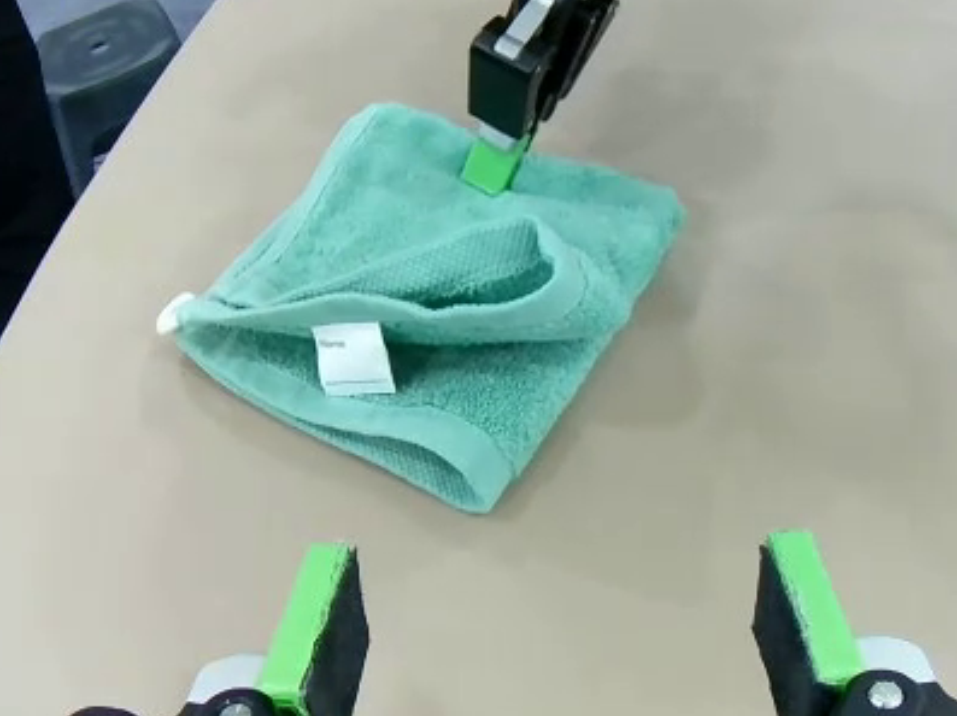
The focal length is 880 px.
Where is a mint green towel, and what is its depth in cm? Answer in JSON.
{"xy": [500, 295], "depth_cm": 36.4}
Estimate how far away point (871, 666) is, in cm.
10.4
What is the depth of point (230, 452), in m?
0.335
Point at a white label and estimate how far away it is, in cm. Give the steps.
Location: (350, 350)
Endpoints: (349, 325), (357, 394)
Apparent size = √((357 - 349)² + (394 - 325)²) = 69 px
Actual size ≈ 2.8 cm
Depth = focal length · actual size / apparent size = 880 · 2.8 / 69 = 35.7 cm
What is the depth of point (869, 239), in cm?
43.3
